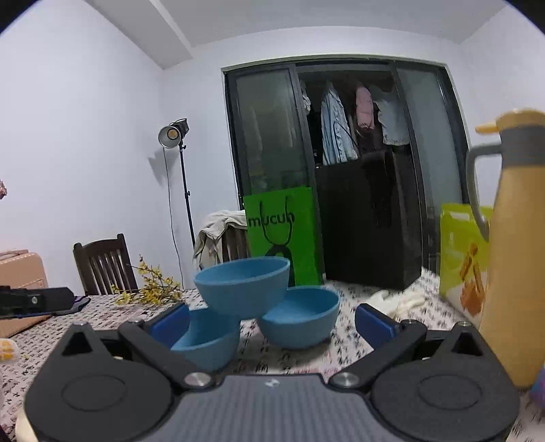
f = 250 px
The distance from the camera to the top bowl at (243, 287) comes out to 0.321 meters.
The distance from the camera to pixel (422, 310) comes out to 0.433 meters.
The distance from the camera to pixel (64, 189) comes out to 0.910 meters.
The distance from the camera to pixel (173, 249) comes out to 2.076 meters.
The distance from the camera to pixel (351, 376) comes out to 0.057 meters.
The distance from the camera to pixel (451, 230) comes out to 0.412 meters.
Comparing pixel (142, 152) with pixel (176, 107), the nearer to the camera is pixel (142, 152).
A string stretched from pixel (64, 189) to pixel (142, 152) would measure 0.888 meters.
